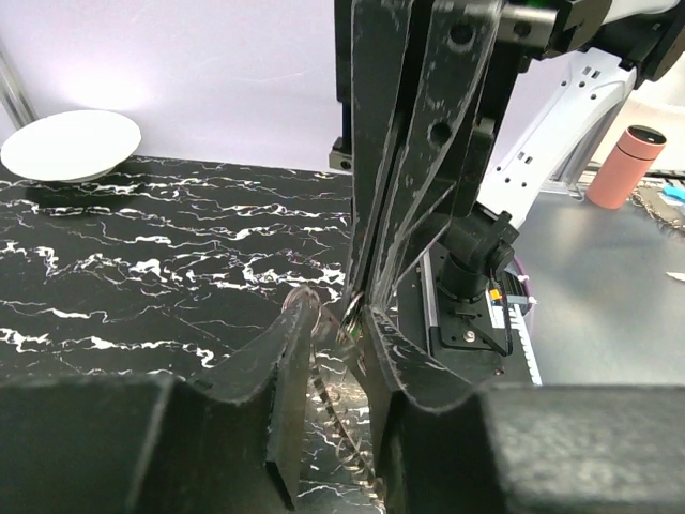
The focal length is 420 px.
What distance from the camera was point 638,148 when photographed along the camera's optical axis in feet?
2.189

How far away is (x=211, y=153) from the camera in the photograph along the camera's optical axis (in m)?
0.812

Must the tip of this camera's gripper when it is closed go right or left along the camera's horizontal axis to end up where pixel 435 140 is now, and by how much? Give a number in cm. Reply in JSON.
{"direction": "right", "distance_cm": 3.5}

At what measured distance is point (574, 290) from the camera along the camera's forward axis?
1.987ft

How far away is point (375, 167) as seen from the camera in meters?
0.159

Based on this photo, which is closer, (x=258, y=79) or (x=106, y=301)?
(x=106, y=301)

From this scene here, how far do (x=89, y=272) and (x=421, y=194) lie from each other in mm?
552

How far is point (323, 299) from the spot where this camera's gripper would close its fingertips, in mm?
415

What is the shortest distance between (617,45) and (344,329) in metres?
0.443

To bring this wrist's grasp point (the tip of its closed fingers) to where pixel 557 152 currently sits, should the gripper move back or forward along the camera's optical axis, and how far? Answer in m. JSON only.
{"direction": "forward", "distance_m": 0.293}

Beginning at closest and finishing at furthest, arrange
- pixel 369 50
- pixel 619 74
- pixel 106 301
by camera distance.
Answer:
pixel 369 50 < pixel 619 74 < pixel 106 301

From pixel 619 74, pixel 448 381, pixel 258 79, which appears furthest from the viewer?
pixel 258 79

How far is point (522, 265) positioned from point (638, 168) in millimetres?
275

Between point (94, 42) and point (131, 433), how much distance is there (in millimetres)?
837

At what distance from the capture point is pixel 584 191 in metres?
0.781

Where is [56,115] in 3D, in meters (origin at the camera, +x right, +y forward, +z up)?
(-0.513, 0.735, 0.260)

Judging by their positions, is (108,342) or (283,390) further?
(108,342)

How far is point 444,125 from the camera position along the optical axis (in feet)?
0.497

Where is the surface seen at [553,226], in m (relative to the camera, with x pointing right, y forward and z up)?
(0.355, 0.702, 0.058)

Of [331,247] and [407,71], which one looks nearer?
[407,71]

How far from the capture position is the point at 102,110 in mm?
762

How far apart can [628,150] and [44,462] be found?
32.85 inches

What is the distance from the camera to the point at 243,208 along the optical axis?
0.675m

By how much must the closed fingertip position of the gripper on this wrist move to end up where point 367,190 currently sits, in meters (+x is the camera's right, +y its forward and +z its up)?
(0.011, 0.012, 0.046)

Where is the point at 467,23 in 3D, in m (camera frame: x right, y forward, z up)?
(0.040, 0.134, 0.077)

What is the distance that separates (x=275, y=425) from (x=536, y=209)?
2.460ft

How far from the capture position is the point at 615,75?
1.360 ft
